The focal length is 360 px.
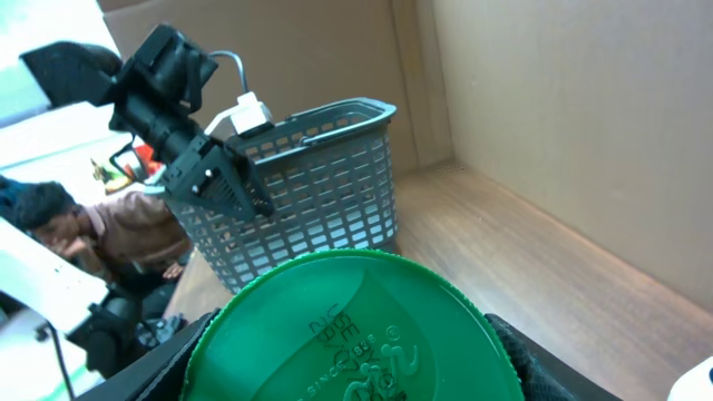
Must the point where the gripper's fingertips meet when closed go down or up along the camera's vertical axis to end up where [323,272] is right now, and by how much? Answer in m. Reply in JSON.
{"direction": "up", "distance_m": 0.019}

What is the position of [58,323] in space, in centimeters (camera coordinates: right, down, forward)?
(-37.3, 15.7, 45.3)

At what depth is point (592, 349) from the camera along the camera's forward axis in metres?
0.433

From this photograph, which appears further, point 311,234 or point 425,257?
point 425,257

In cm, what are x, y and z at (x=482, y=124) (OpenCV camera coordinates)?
(31.1, -18.1, 86.2)

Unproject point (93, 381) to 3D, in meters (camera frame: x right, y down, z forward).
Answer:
(-0.345, 0.242, 0.475)

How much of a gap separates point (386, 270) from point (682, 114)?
495 millimetres

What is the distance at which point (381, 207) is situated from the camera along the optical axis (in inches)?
26.10

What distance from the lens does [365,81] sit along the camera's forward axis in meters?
0.978

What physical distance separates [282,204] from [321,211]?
69 mm

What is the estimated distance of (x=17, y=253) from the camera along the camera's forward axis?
43.5 centimetres

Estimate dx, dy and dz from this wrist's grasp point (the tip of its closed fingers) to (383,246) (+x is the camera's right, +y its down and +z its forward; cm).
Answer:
(6.0, 5.6, 60.4)

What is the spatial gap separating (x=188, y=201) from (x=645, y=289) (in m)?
0.598

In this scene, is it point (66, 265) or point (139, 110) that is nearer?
point (139, 110)

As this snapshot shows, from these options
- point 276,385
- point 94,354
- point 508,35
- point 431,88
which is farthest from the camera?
point 431,88

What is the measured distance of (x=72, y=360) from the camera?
46.6cm

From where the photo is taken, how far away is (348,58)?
0.946 metres

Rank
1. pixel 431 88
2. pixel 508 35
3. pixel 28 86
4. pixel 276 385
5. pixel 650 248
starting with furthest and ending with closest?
pixel 431 88
pixel 508 35
pixel 650 248
pixel 28 86
pixel 276 385

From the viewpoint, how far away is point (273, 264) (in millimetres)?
641

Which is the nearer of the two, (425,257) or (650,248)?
(650,248)

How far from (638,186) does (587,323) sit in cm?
19.8

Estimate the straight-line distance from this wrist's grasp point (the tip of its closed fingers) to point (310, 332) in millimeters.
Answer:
23

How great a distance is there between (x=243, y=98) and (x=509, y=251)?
0.507m

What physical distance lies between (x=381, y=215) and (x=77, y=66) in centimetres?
48.1

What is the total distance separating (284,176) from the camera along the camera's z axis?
576 millimetres

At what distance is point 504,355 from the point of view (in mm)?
71

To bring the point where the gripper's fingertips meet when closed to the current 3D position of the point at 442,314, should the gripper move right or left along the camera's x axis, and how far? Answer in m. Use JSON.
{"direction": "right", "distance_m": 0.019}
